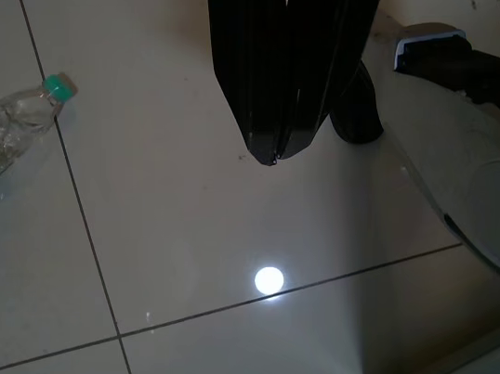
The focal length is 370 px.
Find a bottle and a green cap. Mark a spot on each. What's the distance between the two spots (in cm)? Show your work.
Bottle: pixel (3, 132), depth ≈ 38.8 cm
Green cap: pixel (62, 90), depth ≈ 40.6 cm
Difference across the image ≈ 7.4 cm
Depth difference = 40.6 − 38.8 = 1.8 cm
Total distance = √(difference across the image² + depth difference²) = √(7.4² + 1.8²) = 7.6 cm
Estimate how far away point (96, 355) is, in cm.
45.3
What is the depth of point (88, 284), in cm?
44.8
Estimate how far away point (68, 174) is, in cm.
43.0
